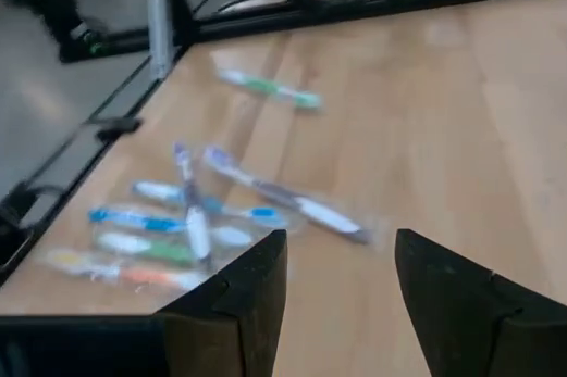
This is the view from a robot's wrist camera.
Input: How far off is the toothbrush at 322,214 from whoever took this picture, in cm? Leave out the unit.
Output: 27.2
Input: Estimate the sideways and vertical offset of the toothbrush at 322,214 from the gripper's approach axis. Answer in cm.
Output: right 0.2, down 6.3
